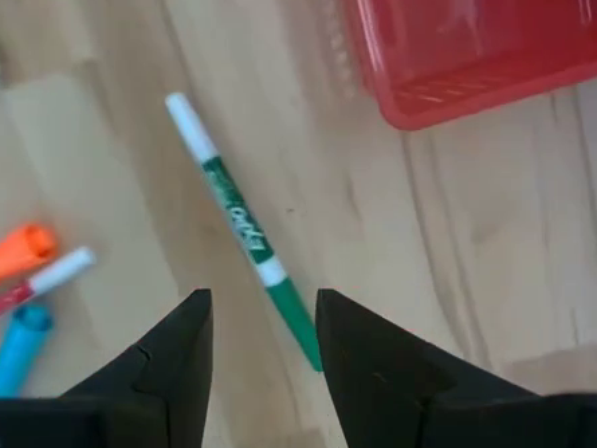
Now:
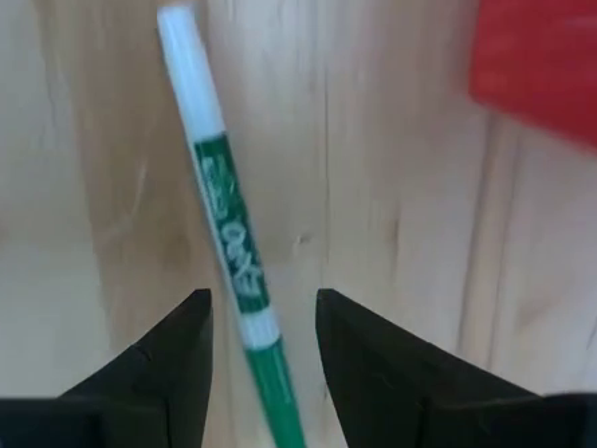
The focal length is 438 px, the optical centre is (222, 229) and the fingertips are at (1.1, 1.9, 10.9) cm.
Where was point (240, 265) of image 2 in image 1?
[247, 232]
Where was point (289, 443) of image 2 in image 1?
[312, 350]
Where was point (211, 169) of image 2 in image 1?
[214, 178]
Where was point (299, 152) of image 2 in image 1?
[269, 155]
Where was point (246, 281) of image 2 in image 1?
[253, 241]
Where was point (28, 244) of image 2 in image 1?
[123, 246]
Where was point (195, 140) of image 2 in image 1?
[201, 163]
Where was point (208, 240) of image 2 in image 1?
[222, 219]
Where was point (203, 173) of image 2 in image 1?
[209, 181]
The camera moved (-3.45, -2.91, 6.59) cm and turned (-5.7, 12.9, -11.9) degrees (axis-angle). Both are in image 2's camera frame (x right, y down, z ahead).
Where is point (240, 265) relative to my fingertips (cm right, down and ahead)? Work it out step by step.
Match in image 1: (247, 232)
Lens distortion: small
Corrected for the turn = (247, 232) rotated by (5.7, -12.9, 11.9) degrees = (152, 183)
Shift in x = 152 - 240 = -88 px
Pixels from centre = 152 - 222 = -70 px
Depth = (focal length * move right - pixels from centre * move ahead) / shift = (438 * (-3.45) - (-70) * 6.59) / (-88) = (-1511.1 - (-461.3)) / (-88) = -1049.8 / (-88) = 11.9 cm
Right of the camera = (x - centre x) * depth / focal length = (240 - 222) * 11.9 / 438 = 0.5 cm
Down from the camera = (y - centre y) * depth / focal length = (265 - 229) * 11.9 / 438 = 1.0 cm
Offset = (right, down, depth) - fingertips = (0.5, 1.0, 11.9) - (1.1, 1.9, 10.9) = (-0.6, -0.9, 1.0) cm
If I closed now, would that point be between the fingertips? maybe
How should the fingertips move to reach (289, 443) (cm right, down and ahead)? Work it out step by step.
Match in image 1: (312, 350)
Lens distortion: small
Corrected for the turn = (312, 350) rotated by (5.7, -12.9, 11.9) degrees = (191, 308)
Shift in y = 308 - 443 = -135 px
Pixels from centre = 308 - 229 = 79 px
Depth = (focal length * move down - pixels from centre * move ahead) / shift = (438 * (-2.91) - 79 * 6.59) / (-135) = (-1274.58 - 520.61) / (-135) = -1795.19 / (-135) = 13.3 cm
Right of the camera = (x - centre x) * depth / focal length = (289 - 222) * 13.3 / 438 = 2.0 cm
Down from the camera = (y - centre y) * depth / focal length = (443 - 229) * 13.3 / 438 = 6.5 cm
Offset = (right, down, depth) - fingertips = (2.0, 6.5, 13.3) - (1.1, 1.9, 10.9) = (0.9, 4.6, 2.4) cm
If I closed now, would that point be between the fingertips? no
